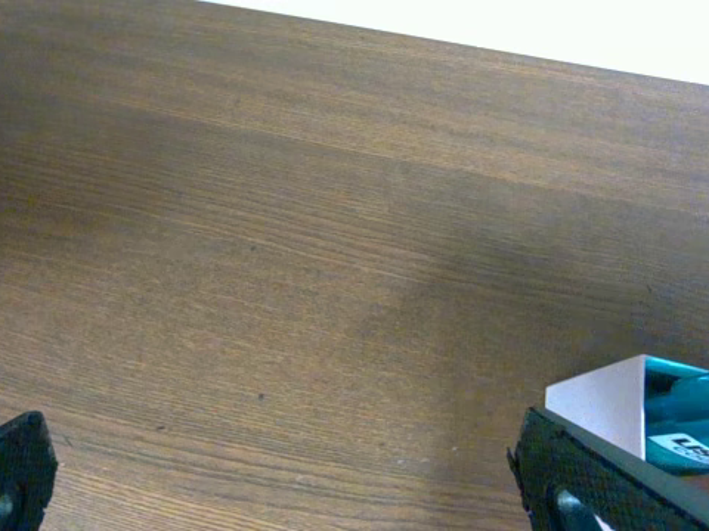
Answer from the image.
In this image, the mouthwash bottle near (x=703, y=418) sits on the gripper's right.
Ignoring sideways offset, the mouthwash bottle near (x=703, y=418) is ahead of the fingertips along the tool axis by 8.6 centimeters.
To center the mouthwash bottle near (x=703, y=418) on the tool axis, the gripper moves 18.1 centimeters to the right and 7.8 centimeters down.
